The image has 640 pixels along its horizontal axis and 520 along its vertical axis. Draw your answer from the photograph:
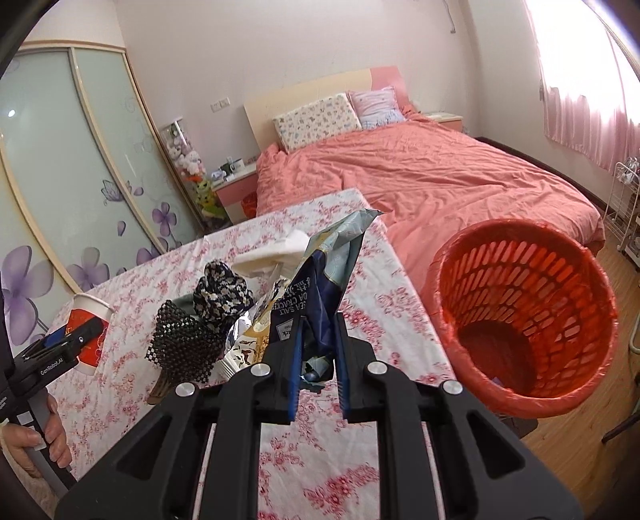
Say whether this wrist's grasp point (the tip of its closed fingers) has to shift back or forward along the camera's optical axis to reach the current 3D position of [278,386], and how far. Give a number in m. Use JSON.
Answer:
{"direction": "back", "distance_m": 0.057}

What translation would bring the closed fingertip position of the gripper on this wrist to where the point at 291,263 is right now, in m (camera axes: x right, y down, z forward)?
(-0.033, -0.033, 0.152)

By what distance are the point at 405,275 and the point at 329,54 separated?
2.306 metres

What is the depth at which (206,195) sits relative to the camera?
6.624 feet

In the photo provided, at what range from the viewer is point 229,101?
1.741m

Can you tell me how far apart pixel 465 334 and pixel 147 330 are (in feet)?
1.859

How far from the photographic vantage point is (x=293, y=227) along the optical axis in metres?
0.411

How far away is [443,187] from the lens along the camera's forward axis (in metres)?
0.875

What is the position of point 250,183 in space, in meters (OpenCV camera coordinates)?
(-0.555, -0.624, 1.867)

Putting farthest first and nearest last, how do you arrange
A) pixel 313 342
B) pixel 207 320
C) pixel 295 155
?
pixel 295 155
pixel 207 320
pixel 313 342

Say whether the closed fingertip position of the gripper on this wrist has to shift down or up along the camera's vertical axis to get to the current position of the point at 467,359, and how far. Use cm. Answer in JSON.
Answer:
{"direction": "down", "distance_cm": 5.0}

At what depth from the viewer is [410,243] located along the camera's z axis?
2.177 ft

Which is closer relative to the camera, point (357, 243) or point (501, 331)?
point (357, 243)

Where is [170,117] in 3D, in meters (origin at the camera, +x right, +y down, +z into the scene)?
(-1.364, -1.314, 1.677)

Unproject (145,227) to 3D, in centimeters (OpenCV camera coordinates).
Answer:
(-123.7, -24.1, 142.3)

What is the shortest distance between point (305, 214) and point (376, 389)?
38.7 centimetres

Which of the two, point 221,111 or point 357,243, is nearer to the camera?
point 357,243

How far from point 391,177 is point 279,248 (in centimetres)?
94.0

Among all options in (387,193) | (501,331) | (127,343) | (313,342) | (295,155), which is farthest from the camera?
(295,155)

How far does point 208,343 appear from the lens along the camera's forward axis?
0.777 ft

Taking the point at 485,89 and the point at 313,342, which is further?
the point at 485,89

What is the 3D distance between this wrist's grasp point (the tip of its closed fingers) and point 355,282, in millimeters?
156

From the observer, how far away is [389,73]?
1744 millimetres

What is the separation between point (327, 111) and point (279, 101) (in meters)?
0.433

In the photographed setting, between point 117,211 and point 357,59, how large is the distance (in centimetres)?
230.9

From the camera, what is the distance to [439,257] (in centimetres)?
27.8

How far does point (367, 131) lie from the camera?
1.751 m
